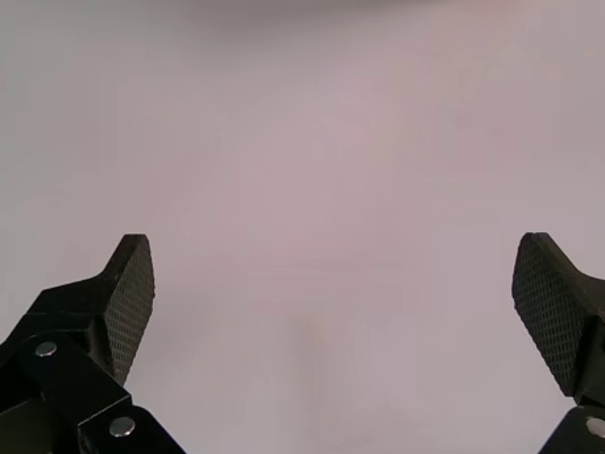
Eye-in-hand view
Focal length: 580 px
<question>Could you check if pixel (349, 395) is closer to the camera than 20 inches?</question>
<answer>Yes</answer>
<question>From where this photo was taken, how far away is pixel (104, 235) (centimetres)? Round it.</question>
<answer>Approx. 27 centimetres</answer>
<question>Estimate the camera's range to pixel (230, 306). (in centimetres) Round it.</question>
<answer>Approx. 25 centimetres</answer>
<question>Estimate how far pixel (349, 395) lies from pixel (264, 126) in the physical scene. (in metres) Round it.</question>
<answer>Approx. 0.12 metres</answer>
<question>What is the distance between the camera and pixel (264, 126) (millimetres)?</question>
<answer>Approx. 249 millimetres</answer>
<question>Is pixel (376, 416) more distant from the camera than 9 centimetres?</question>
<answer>Yes</answer>
